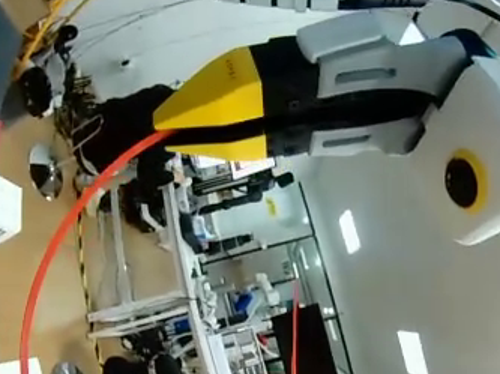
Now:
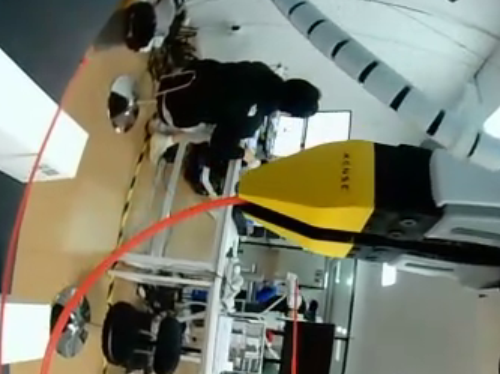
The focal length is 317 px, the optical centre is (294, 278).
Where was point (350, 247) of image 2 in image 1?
[265, 140]
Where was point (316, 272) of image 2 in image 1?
[283, 265]
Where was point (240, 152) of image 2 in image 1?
[169, 175]
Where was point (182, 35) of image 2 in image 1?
[78, 87]
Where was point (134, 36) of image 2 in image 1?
[34, 103]
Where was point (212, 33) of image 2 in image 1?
[105, 75]
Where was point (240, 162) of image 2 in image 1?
[173, 186]
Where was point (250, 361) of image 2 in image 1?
[252, 368]
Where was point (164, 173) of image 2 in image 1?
[106, 224]
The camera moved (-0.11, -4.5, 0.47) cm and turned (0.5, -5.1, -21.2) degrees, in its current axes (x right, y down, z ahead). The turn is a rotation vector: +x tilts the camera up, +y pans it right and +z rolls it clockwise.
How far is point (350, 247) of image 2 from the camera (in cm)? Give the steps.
Same point in image 1: (265, 140)
Lens distortion: too large to triangulate
Depth: about 12.8 cm
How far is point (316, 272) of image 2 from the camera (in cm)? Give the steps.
Same point in image 1: (283, 265)
Lens distortion: small
With the camera's turn undone = (283, 265) rotated by (-0.5, 5.1, 21.2) degrees = (316, 270)
Disparity in y = 270 - 272 = -2 px, too small to triangulate
Depth: about 589.3 cm
